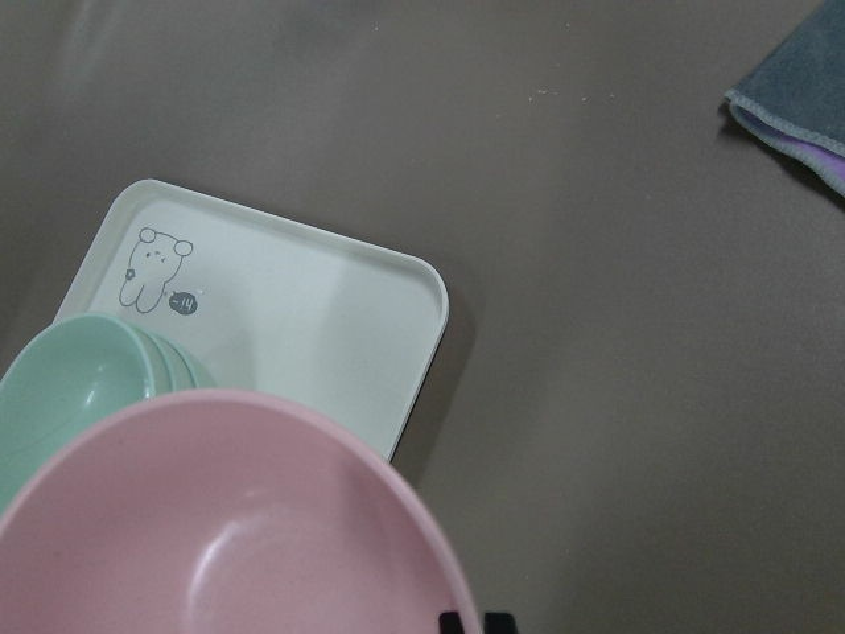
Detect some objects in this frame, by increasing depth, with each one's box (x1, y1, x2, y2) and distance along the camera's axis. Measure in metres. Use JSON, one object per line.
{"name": "gray cloth", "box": [726, 0, 845, 195], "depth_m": 0.317}
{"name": "mint green bowl", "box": [166, 342, 217, 387], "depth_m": 0.360}
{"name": "mint green bowl", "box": [0, 313, 173, 511], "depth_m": 0.380}
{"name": "white rectangular tray", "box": [57, 180, 448, 458], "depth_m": 0.387}

